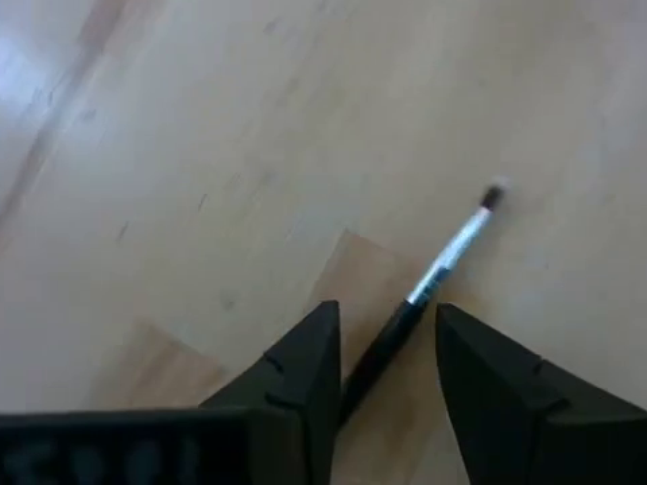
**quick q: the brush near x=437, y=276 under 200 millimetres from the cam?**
yes

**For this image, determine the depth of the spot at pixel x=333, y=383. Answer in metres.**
About 0.090 metres from the camera.

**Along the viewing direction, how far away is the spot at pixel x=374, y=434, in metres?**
Around 0.104 metres.

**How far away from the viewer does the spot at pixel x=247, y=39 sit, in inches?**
Approximately 5.0 inches.

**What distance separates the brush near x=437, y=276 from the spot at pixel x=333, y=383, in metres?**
Around 0.037 metres, point to point.

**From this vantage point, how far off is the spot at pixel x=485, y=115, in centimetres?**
Depth: 10.9 centimetres.

